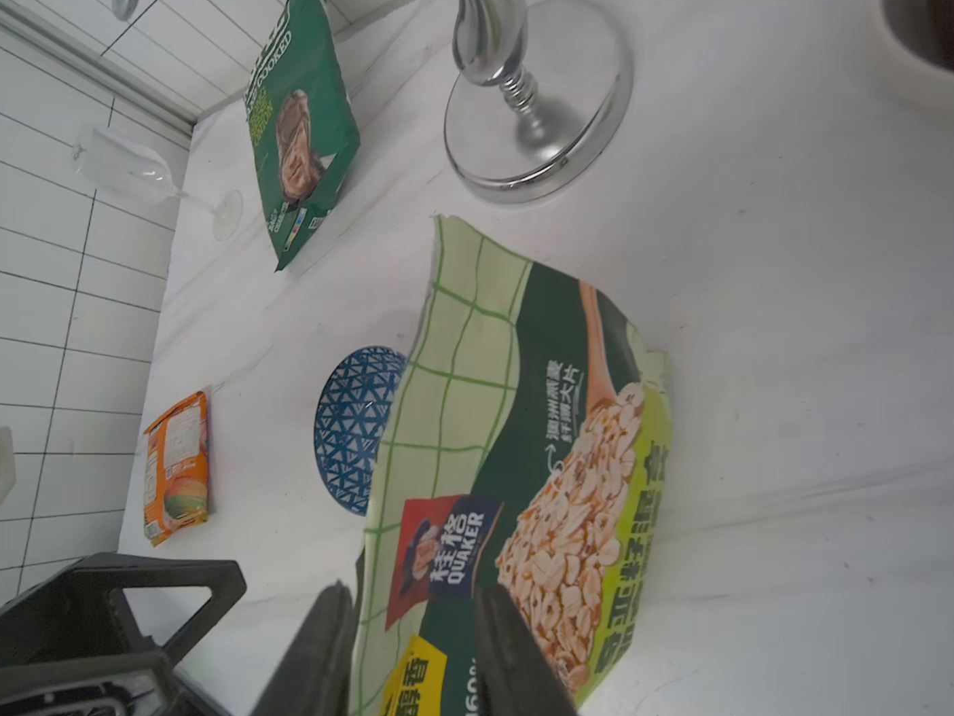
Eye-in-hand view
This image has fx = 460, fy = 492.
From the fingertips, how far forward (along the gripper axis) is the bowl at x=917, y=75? 0.162 metres ahead.
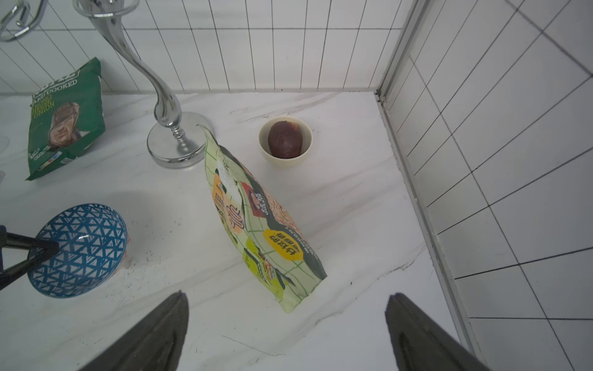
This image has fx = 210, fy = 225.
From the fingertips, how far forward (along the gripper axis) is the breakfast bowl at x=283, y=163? 0.327 metres ahead.
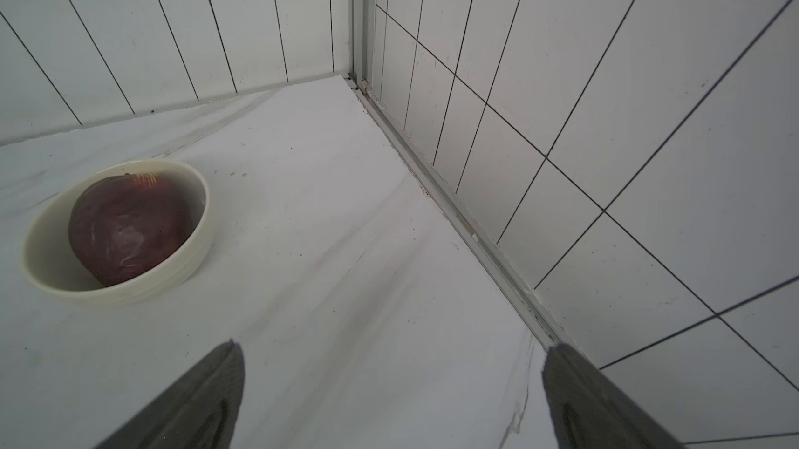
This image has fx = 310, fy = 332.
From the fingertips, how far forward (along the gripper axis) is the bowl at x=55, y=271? 0.101 metres ahead.
